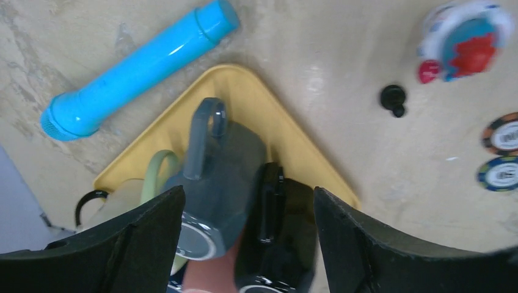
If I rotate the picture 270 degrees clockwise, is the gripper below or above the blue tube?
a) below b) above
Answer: b) above
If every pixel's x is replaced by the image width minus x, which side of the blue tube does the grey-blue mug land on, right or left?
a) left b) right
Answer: a) left
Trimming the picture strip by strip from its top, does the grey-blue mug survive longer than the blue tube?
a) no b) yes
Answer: b) yes
